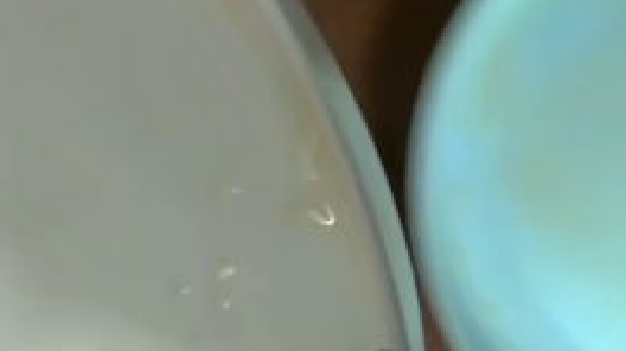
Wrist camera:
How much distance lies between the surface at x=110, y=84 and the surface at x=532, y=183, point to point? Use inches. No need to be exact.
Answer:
Around 6 inches.
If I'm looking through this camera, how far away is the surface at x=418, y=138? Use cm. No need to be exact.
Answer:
It's roughly 24 centimetres from the lens.
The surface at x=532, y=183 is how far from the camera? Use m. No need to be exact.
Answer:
Close to 0.24 metres.
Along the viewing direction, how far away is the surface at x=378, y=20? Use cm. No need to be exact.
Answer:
Maybe 25 centimetres.
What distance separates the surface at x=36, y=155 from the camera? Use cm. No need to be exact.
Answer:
I'd say 13 centimetres.
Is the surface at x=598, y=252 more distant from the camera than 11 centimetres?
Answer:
yes
